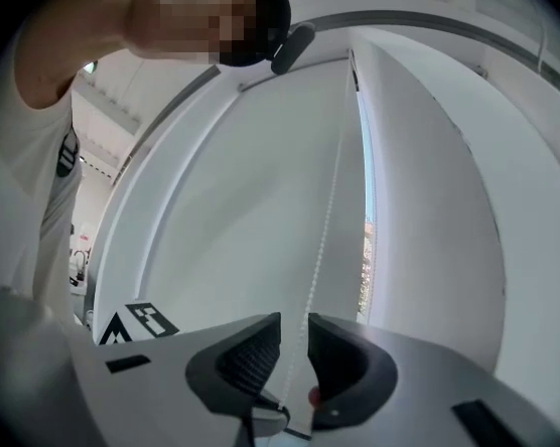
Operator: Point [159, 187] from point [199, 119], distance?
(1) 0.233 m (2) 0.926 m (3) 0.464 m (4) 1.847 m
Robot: (3)
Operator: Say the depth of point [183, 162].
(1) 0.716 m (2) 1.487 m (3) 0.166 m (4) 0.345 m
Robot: (1)
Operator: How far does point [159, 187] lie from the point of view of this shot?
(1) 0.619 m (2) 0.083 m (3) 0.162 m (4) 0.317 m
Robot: (1)
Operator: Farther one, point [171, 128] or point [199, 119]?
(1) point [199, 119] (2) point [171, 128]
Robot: (1)
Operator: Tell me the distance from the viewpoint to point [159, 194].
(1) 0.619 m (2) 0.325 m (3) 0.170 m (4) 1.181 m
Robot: (1)
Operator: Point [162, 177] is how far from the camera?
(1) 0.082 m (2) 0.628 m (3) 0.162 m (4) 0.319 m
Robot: (2)
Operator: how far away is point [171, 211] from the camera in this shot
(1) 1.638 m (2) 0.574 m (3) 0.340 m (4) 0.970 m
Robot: (2)
